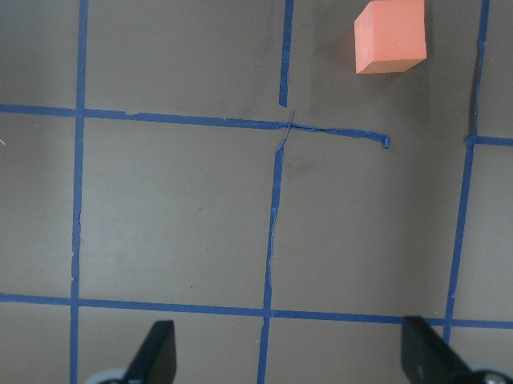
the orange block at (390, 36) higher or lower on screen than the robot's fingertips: higher
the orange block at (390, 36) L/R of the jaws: right
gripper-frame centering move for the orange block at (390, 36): right: 12.5 cm and up: 19.8 cm
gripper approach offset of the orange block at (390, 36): 25.5 cm
